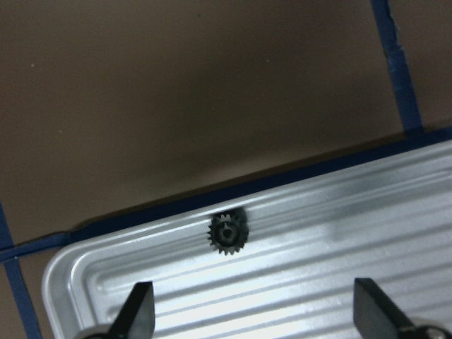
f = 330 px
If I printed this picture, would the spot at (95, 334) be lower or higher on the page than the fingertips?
lower
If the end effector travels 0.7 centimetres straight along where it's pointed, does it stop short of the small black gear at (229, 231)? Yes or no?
yes
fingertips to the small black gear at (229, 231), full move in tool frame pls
left by 1.1 centimetres, then up by 2.3 centimetres, then forward by 1.8 centimetres
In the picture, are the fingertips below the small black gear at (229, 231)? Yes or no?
yes
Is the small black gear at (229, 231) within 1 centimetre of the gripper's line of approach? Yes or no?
no
